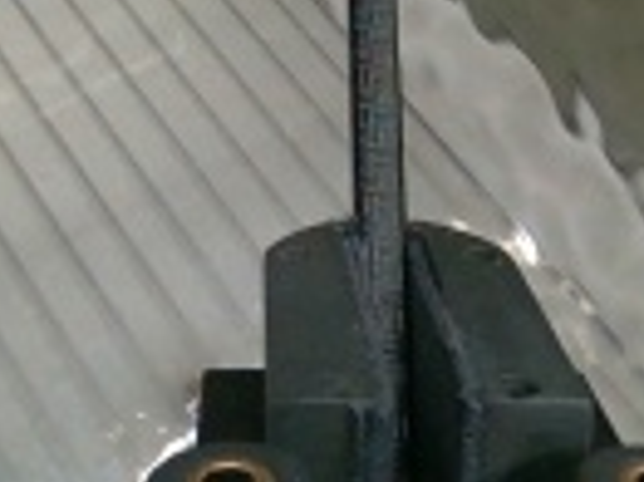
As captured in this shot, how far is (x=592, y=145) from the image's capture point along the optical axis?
0.189 m

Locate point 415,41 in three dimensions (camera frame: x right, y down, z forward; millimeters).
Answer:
(19, -41, 222)

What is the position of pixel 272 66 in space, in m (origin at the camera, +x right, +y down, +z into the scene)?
(-0.011, -0.038, 0.233)

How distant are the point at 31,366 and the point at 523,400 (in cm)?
13.5

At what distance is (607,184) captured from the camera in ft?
0.624

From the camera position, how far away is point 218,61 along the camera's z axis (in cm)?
23.2

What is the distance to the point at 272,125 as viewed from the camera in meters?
0.225

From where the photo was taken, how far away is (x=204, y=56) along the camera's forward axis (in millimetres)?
232

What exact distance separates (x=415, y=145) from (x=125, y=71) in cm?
6.4

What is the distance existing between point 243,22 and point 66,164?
0.176 feet

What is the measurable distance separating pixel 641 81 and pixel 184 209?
90 mm

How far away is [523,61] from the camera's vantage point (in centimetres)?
19.5

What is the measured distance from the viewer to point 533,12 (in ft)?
0.612

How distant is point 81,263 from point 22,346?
0.066 ft

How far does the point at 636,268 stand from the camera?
194 mm

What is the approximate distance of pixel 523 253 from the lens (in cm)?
21.5

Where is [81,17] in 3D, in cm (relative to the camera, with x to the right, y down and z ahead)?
(-5.4, -5.0, 23.4)
